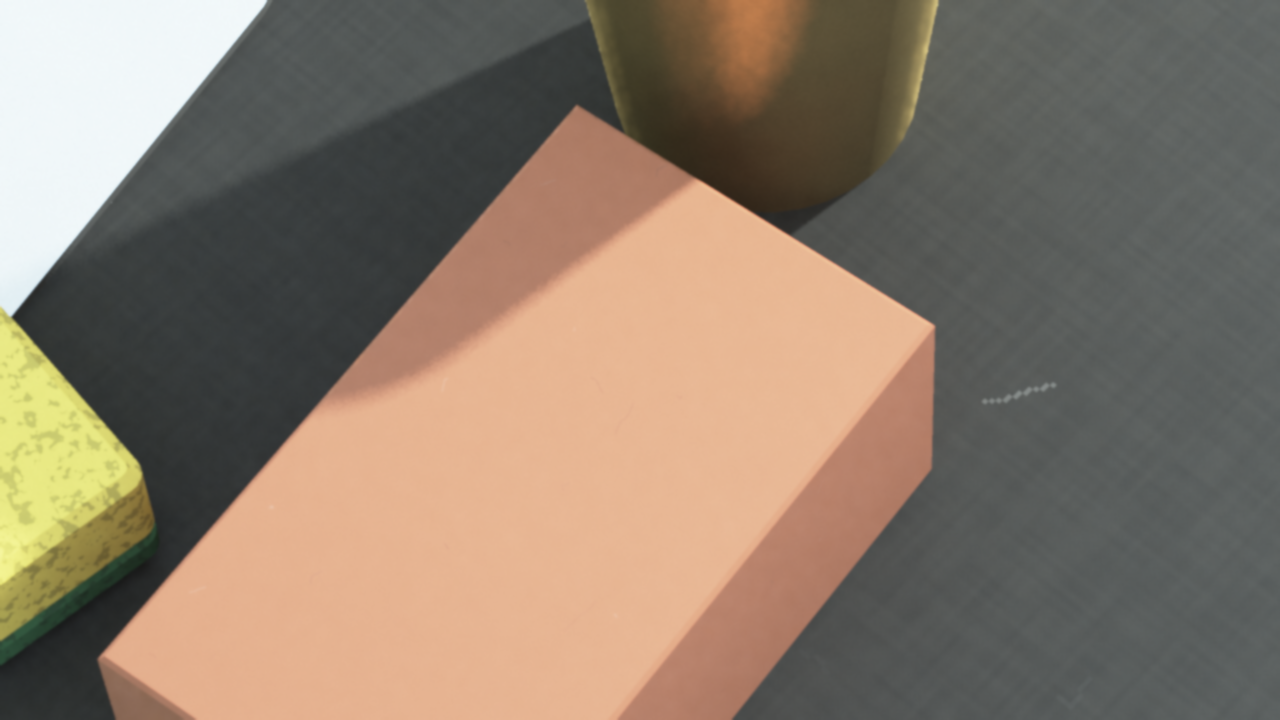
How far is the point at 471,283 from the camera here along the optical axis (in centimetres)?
76.7

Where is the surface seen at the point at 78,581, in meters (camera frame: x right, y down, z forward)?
(-0.087, 0.034, 0.787)

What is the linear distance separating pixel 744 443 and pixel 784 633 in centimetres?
4.2

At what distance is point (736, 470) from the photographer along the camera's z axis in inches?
29.54

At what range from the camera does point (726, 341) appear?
0.76 m

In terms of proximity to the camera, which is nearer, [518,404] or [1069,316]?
[518,404]

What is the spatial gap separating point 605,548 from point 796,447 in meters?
0.03

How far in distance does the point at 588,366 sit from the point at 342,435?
0.125ft

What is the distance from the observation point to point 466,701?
73.4 centimetres

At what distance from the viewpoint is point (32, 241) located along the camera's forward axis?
0.83 m

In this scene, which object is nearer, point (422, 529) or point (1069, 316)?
point (422, 529)

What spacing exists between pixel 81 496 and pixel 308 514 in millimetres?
44

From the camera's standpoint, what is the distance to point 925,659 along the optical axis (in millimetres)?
787

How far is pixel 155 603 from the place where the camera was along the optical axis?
0.74 meters

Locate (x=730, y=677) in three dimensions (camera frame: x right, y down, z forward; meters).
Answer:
(0.014, 0.048, 0.770)

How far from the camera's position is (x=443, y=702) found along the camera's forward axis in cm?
73.4

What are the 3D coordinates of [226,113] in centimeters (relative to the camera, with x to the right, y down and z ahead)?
(-6.8, -4.1, 84.0)

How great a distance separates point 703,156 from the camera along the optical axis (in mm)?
811

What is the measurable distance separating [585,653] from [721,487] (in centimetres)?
3.3

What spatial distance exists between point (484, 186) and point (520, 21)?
0.03m
